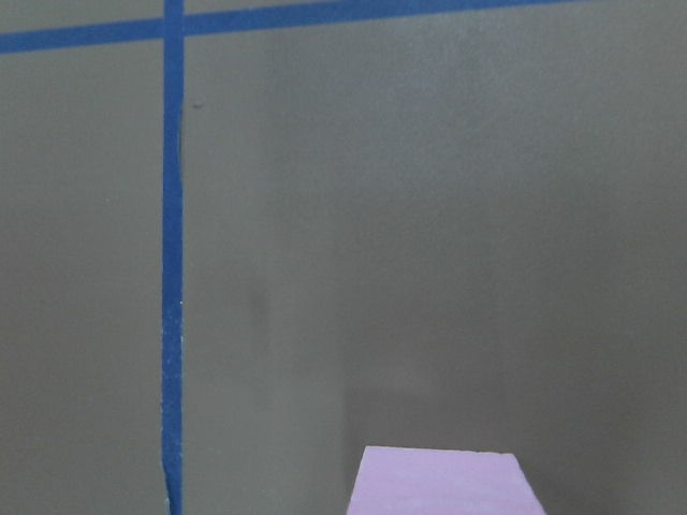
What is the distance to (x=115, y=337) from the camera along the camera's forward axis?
0.229 metres

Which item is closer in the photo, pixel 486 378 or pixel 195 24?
pixel 486 378

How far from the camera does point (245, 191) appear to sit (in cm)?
22.1

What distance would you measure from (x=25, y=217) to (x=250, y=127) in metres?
0.119

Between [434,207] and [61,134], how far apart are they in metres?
0.178

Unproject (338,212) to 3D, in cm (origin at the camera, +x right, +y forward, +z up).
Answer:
(-0.2, 21.5, 1.9)

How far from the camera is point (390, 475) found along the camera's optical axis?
0.588 feet

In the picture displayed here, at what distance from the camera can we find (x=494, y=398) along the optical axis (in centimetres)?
20.4

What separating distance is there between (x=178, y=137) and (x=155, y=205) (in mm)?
33

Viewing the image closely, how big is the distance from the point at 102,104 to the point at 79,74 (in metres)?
0.019

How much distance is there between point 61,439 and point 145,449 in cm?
4.3

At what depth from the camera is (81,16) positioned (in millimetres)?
234

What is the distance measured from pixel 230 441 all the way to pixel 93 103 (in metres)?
0.169

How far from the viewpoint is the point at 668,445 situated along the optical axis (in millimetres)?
194

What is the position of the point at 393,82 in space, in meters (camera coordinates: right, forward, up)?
(0.021, 0.212, 0.074)

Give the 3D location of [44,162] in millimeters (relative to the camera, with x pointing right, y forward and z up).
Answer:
(-143, 236, 45)

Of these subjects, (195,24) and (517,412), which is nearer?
(517,412)

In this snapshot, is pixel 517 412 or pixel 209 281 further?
pixel 209 281

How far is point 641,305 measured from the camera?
0.644ft

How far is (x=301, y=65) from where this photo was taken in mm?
218

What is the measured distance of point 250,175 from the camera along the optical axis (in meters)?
0.221
